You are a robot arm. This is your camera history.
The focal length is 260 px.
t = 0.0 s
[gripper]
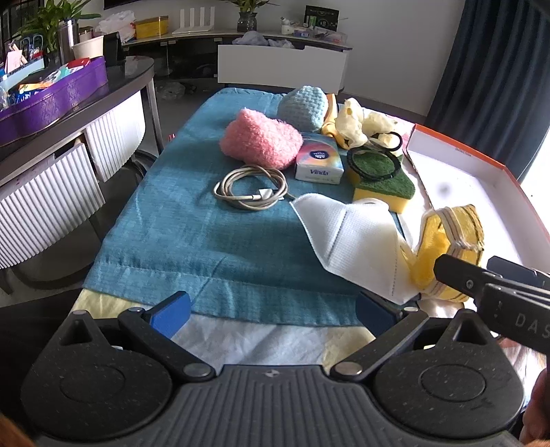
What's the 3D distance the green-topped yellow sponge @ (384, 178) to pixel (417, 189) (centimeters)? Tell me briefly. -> 8.7 cm or so.
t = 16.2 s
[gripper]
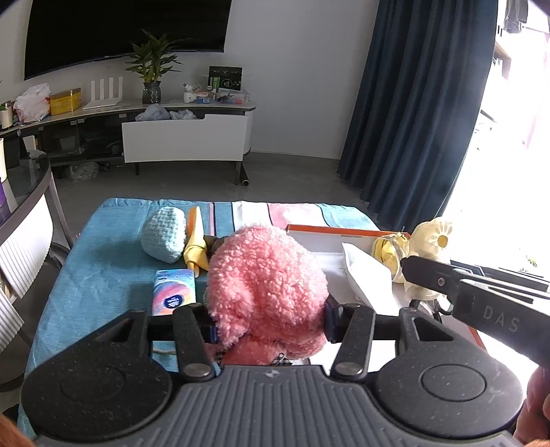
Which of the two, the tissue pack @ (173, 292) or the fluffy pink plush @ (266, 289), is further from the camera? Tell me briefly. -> Looks like the tissue pack.
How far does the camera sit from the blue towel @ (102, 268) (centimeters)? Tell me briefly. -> Around 30.9 cm.
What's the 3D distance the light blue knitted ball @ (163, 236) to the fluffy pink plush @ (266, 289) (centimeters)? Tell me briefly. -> approx 24.7 cm
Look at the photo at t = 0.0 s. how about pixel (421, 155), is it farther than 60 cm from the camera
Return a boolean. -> false
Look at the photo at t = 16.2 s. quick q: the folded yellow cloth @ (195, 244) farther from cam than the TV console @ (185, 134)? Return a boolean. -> false
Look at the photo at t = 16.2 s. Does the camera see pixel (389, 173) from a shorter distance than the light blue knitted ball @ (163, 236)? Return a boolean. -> false
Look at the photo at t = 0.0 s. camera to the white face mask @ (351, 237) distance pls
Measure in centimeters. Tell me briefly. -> 18.4 cm from the camera.
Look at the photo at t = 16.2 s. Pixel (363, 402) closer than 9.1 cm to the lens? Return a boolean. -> true
